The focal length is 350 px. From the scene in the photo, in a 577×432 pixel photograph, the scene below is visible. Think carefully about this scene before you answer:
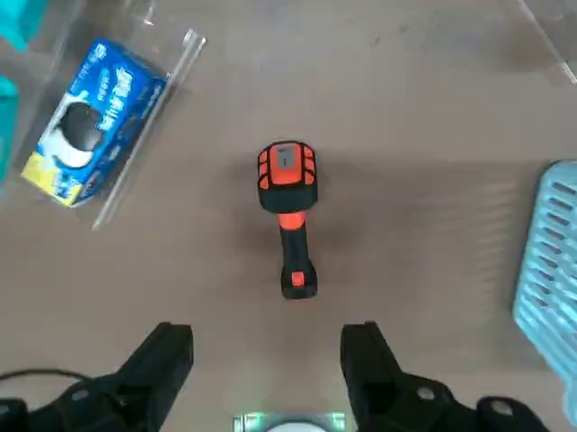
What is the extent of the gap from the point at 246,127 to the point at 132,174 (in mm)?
169

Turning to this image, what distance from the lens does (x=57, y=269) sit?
517mm

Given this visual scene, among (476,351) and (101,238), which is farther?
(476,351)

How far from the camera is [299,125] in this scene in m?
0.45

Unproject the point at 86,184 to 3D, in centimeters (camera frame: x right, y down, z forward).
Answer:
(-23.0, -4.0, 38.8)

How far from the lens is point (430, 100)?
43.5cm

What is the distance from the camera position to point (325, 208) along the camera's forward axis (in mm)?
483

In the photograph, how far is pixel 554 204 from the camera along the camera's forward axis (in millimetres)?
434

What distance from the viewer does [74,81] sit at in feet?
1.15

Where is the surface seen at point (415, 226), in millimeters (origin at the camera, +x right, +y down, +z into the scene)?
(175, 9, 491)

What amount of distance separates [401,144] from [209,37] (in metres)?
0.27

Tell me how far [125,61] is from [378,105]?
29.0 centimetres

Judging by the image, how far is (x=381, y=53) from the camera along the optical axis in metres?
0.42

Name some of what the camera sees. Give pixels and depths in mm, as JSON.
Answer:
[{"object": "scanner", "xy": [291, 216], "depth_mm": 403}, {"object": "blue pack", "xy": [95, 122], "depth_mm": 361}]

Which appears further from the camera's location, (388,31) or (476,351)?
(476,351)

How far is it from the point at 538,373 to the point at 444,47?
0.55 metres

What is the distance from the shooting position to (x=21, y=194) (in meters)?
0.48

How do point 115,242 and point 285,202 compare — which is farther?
point 115,242
